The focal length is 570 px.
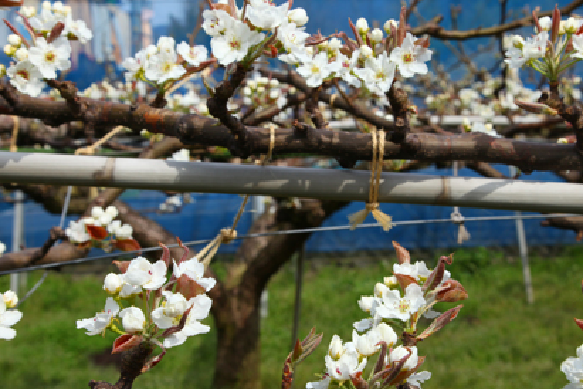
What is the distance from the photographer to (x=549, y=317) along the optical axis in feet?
12.7

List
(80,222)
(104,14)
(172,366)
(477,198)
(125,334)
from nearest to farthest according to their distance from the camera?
(125,334), (477,198), (80,222), (172,366), (104,14)

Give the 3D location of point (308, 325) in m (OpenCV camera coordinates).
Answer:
(0.12, 0.89, 3.84)

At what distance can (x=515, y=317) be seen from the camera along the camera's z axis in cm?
393

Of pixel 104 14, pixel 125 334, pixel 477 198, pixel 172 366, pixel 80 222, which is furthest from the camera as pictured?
pixel 104 14

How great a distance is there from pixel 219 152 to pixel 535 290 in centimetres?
373

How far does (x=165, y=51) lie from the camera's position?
80 cm

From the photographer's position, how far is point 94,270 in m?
5.41

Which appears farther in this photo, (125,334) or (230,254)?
(230,254)

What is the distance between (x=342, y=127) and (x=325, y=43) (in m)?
1.42

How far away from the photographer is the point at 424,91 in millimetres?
4272

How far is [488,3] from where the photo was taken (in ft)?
17.6

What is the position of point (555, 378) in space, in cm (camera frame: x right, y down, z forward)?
(148, 103, 306)

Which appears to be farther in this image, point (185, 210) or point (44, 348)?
point (185, 210)

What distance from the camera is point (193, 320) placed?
58 cm

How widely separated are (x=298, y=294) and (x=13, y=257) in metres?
1.22

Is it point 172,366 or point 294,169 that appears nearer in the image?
point 294,169

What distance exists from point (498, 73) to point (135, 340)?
6389 millimetres

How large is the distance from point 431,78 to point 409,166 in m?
2.56

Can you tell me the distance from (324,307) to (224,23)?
12.0ft

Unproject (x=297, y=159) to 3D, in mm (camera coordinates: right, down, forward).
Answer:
(28, -158, 2583)

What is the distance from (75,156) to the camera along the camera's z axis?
73cm

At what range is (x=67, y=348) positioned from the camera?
3.87m
